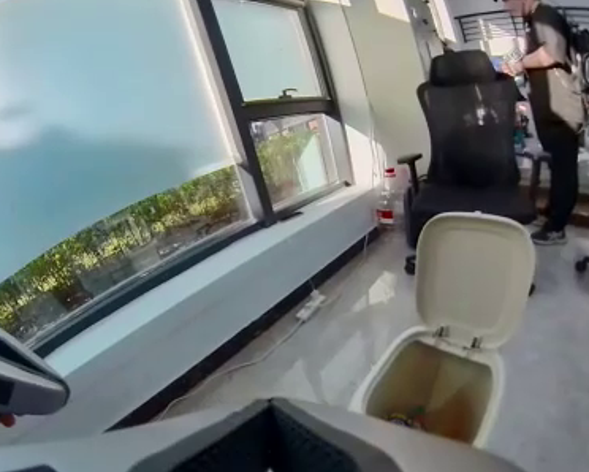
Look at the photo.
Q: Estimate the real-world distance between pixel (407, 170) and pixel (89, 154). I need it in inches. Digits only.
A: 68.7
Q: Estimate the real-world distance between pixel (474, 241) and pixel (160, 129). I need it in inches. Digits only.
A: 49.1
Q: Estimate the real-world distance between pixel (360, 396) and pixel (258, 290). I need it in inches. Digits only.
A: 30.4
